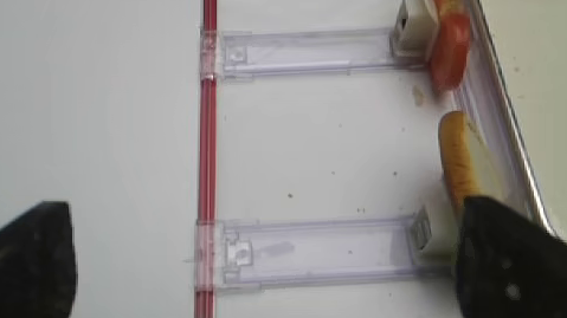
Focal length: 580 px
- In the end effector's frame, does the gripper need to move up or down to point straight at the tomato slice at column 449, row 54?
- To aim directly at the tomato slice at column 449, row 54, the end effector must shift, in its own frame, down.
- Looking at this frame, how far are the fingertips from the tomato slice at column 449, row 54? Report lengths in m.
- The tomato slice at column 449, row 54 lies roughly 0.248 meters from the fingertips.
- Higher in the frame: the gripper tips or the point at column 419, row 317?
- The gripper tips are higher in the frame.
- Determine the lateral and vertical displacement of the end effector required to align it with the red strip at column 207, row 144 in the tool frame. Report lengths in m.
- The alignment correction needed for the red strip at column 207, row 144 in the end effector's frame is 0.034 meters to the left and 0.087 meters down.
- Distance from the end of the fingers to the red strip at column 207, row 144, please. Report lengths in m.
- The red strip at column 207, row 144 lies roughly 0.250 meters from the fingertips.
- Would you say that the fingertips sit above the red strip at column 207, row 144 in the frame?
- No.
